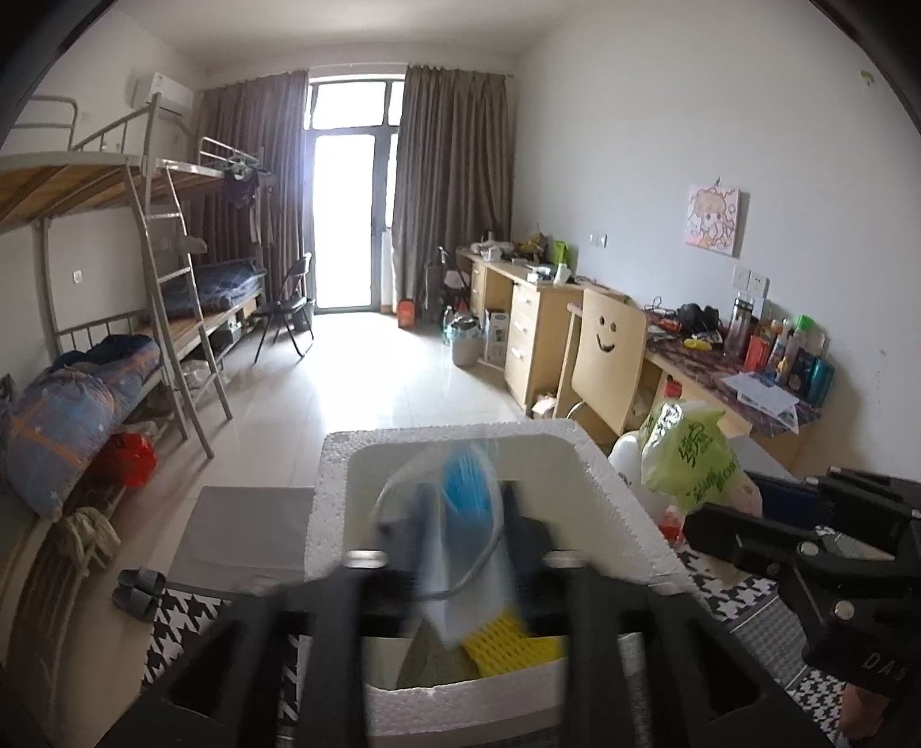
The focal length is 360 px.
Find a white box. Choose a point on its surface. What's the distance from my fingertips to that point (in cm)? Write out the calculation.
Where the fingertips would meet: pixel (462, 493), depth: about 13.1 cm
White box: pixel (497, 320), depth: about 233.7 cm
Ahead = object depth - fingertip depth = 233.7 - 13.1 = 220.6 cm
Right of the fingertips: about 23.0 cm
Down from the fingertips: about -57.3 cm
Straight-line distance = sqrt(ahead^2 + right^2 + down^2) = sqrt(220.6^2 + 23.0^2 + (-57.3)^2) = 229.1 cm
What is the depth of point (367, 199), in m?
2.970
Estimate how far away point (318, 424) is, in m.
1.722
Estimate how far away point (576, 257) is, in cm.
217.8
